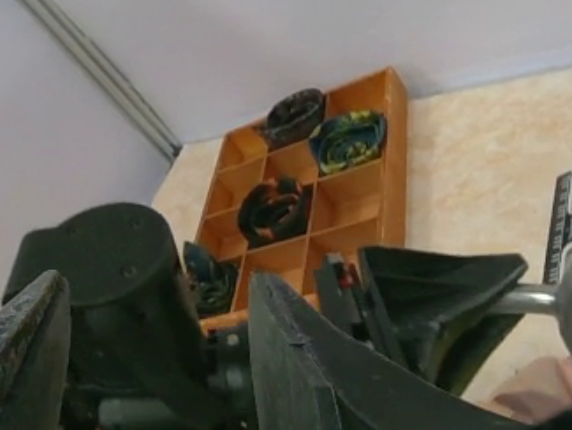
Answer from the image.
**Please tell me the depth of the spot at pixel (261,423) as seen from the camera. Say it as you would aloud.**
One hundred thirty-one millimetres

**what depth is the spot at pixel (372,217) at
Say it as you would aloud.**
Seven hundred twenty-five millimetres

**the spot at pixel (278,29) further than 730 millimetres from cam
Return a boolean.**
True

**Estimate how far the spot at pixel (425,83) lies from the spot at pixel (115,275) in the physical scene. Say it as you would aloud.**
Seven hundred seventeen millimetres

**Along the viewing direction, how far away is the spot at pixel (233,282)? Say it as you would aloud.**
Seven hundred seventy-one millimetres

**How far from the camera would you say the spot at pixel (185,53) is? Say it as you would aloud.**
One thousand twenty-seven millimetres

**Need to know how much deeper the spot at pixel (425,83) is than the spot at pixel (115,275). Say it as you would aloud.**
Six hundred fifty millimetres

